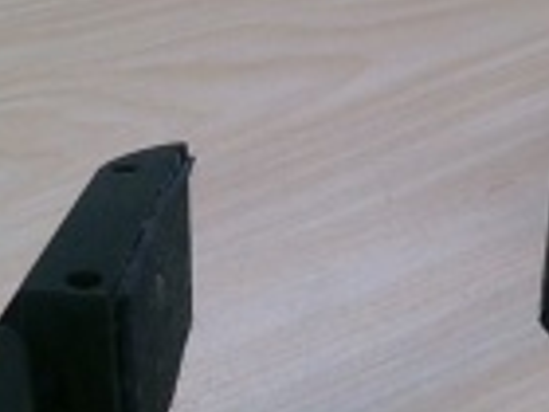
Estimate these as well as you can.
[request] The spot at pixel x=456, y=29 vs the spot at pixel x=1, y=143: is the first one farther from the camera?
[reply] yes
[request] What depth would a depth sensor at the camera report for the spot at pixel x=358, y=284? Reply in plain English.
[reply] The range from the camera to the spot at pixel x=358, y=284 is 8.1in.
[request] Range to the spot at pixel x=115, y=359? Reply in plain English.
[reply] In this image, the depth of the spot at pixel x=115, y=359 is roughly 3.1in.
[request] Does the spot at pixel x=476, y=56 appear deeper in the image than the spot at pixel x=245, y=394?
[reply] yes
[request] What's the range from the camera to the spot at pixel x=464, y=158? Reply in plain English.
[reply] From the look of it, the spot at pixel x=464, y=158 is 9.3in from the camera.
